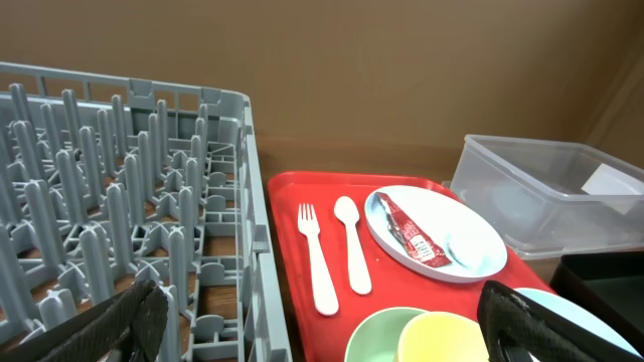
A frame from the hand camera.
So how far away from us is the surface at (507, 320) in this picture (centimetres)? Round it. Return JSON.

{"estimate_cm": 8}

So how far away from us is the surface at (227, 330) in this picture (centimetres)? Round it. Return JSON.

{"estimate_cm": 25}

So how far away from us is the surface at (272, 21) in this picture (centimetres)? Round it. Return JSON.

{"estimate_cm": 53}

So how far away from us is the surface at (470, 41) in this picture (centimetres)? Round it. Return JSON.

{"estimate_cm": 64}

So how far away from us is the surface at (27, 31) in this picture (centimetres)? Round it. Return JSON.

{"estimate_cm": 45}

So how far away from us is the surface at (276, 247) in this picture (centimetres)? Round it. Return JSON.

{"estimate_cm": 36}

